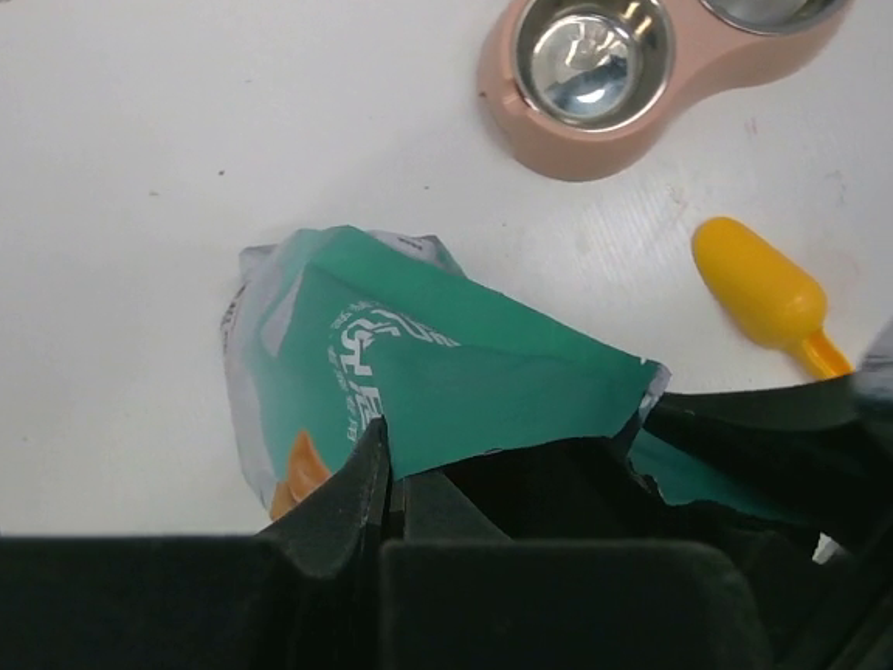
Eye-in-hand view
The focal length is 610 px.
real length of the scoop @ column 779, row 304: 14.6 cm.
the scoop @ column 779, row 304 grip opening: 6.1 cm.
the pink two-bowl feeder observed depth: 47.5 cm.
